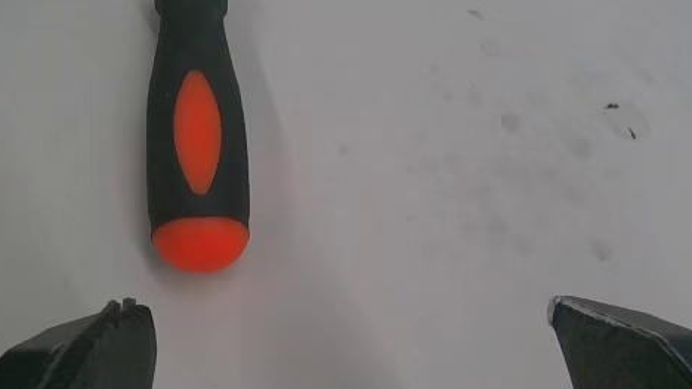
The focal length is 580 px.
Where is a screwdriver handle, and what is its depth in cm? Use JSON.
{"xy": [197, 124], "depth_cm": 13.6}
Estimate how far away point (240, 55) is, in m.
0.168
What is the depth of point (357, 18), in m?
0.182
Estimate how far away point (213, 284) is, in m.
0.143
